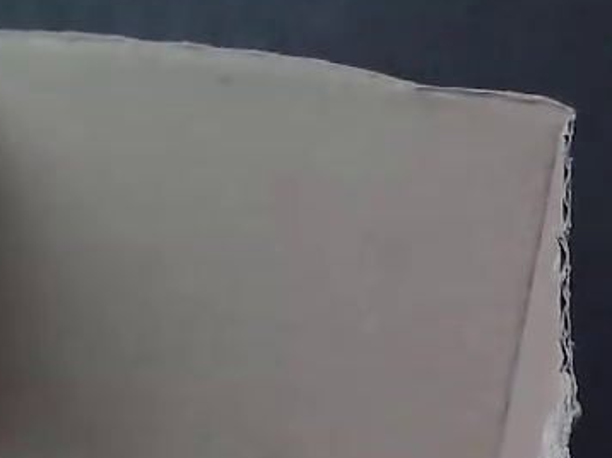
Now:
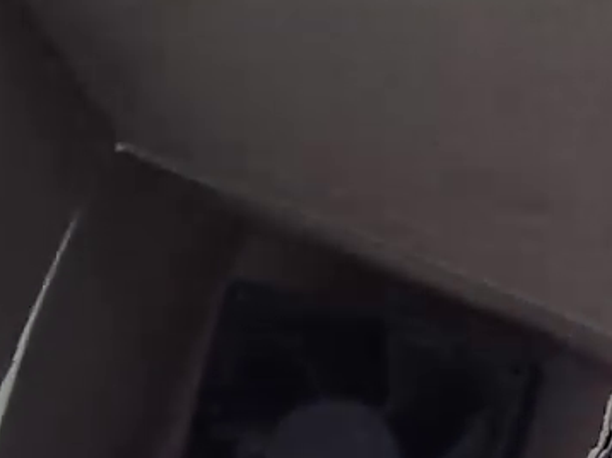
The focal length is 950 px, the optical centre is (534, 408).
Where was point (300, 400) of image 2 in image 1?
out of view
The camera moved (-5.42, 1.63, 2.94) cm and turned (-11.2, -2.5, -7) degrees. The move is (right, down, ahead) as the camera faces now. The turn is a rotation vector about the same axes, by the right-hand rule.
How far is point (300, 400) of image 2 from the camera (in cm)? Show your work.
Match in image 1: out of view, so can't triangulate
Depth by eye: about 26.4 cm
